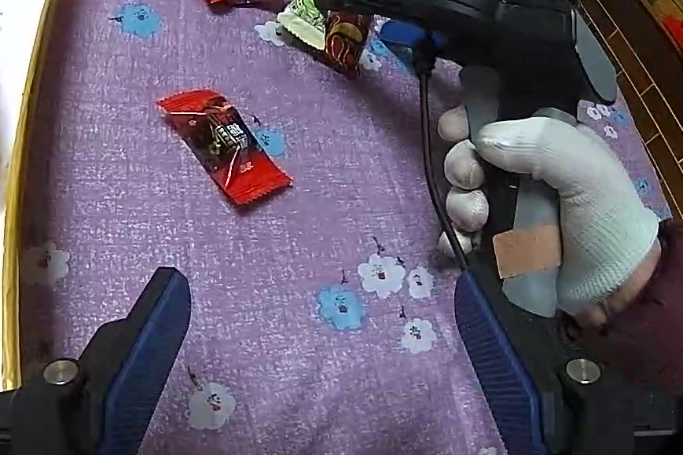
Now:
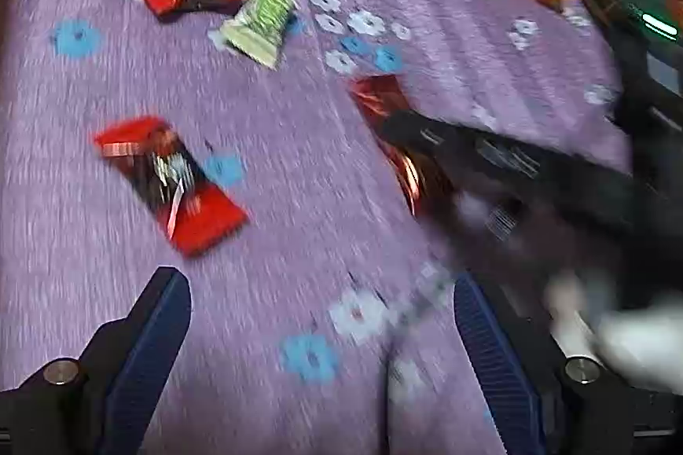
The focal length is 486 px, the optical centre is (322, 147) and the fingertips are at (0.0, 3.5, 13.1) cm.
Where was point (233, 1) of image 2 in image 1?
[276, 0]
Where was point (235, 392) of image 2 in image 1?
[276, 332]
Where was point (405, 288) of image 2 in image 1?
[423, 258]
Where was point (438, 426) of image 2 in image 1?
[451, 380]
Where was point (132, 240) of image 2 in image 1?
[190, 194]
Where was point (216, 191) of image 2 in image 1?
[264, 158]
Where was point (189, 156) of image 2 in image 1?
[242, 124]
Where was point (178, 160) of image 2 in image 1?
[233, 127]
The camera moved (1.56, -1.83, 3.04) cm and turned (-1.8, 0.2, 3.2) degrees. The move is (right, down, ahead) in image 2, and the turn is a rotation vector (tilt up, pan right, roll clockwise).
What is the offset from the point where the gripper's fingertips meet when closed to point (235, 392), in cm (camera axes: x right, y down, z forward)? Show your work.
Match in image 1: (276, 332)
Lens distortion: too large to triangulate
Depth by eye ≈ 15.3 cm
Right of the camera ≈ -3.0 cm
Down from the camera ≈ 8.6 cm
From the fingertips = (right, down, depth) − fingertips = (-3.0, 8.6, 15.3) − (0.0, 3.5, 13.1) = (-3.0, 5.1, 2.2) cm
Between the fingers? no
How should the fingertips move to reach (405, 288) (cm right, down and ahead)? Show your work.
Match in image 1: (423, 258)
Lens distortion: small
Corrected for the turn = (423, 258) rotated by (1.8, -0.2, -3.2) degrees = (426, 236)
Shift in y = 236 − 288 = -52 px
Pixels from centre = 236 − 147 = 89 px
Depth = (focal length × move down − pixels from centre × move ahead) / shift = (486 × (-1.83) − 89 × 3.04) / (-52) = (-889.38 − 270.56) / (-52) = -1159.94 / (-52) = 22.3 cm
Right of the camera ≈ 4.0 cm
Down from the camera ≈ 6.7 cm
From the fingertips = (right, down, depth) − fingertips = (4.0, 6.7, 22.3) − (0.0, 3.5, 13.1) = (4.0, 3.2, 9.2) cm
Between the fingers? no
